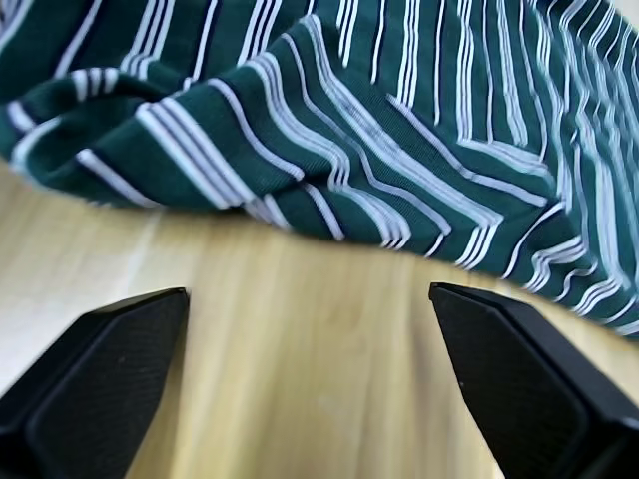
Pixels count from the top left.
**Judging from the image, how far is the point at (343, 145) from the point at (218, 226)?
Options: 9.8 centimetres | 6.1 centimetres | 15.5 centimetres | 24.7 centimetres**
6.1 centimetres

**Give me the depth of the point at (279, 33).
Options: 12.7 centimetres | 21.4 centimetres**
12.7 centimetres

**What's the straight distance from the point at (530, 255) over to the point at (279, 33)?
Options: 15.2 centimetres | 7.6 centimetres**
15.2 centimetres

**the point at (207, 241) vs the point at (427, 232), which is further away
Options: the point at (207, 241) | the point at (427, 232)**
the point at (427, 232)

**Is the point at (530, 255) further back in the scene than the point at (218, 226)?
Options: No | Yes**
Yes

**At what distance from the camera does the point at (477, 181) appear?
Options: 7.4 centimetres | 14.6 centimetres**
14.6 centimetres

